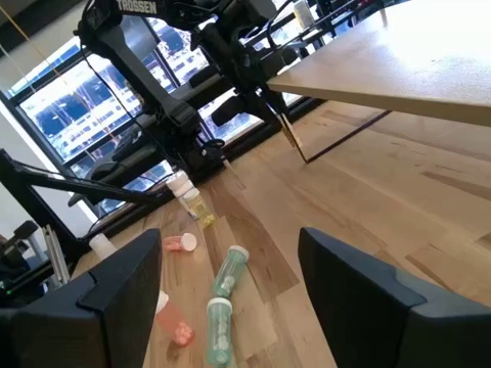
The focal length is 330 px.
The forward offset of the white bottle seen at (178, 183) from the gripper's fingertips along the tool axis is 42.2 centimetres.
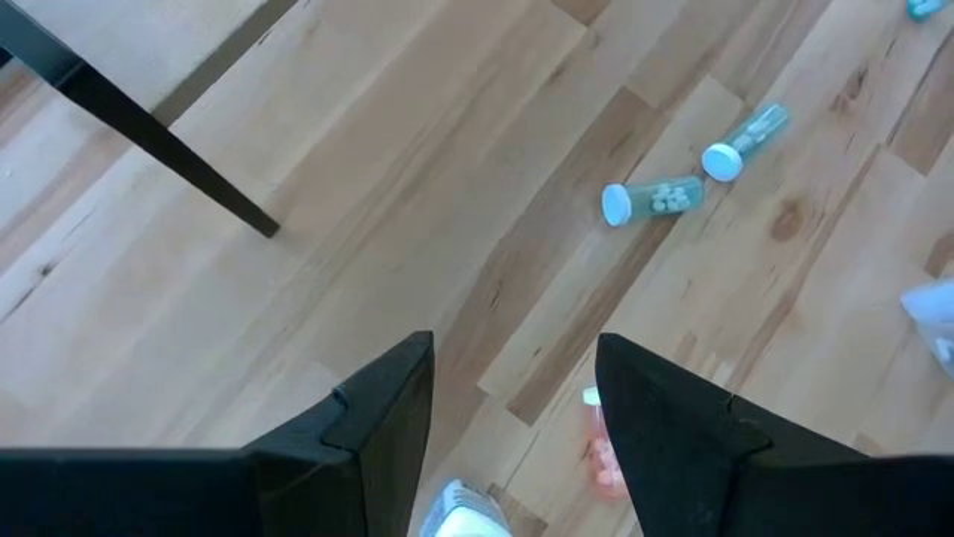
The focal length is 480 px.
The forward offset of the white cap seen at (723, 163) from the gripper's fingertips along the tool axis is 23.2 centimetres.
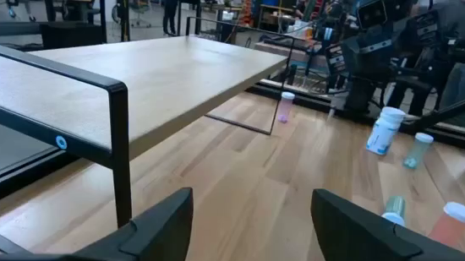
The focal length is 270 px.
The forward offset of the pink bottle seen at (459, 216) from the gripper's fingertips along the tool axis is 14.7 centimetres.
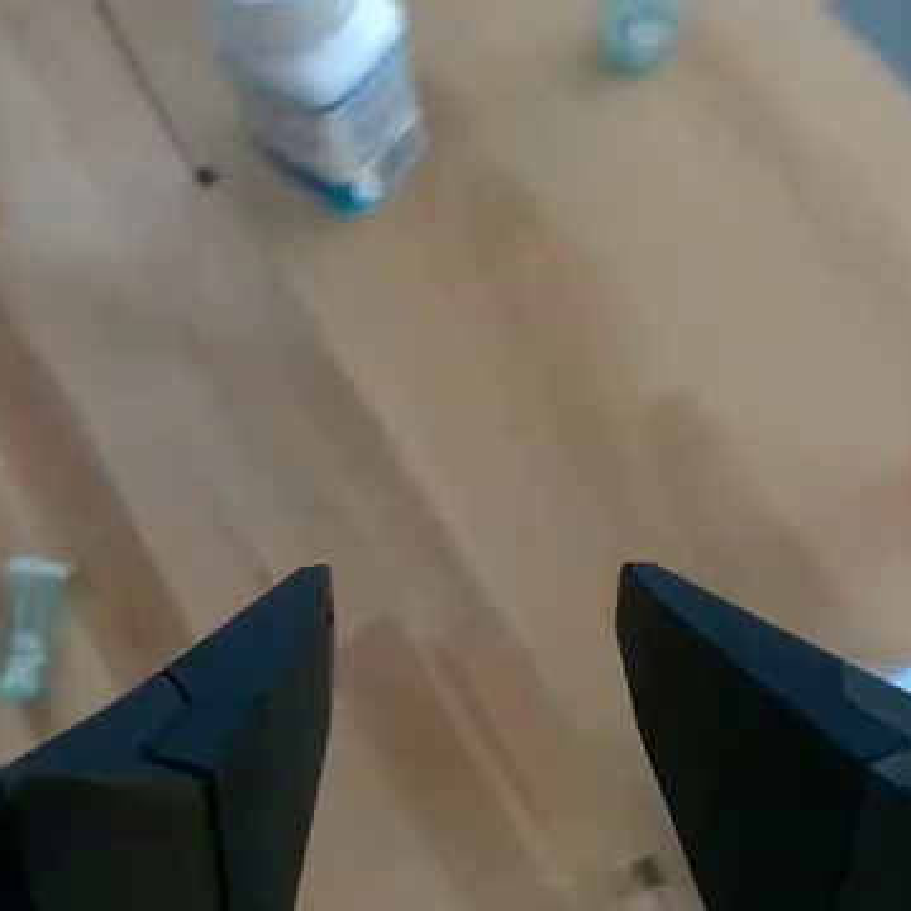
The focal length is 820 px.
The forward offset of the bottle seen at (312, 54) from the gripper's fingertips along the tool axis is 12.4 centimetres.
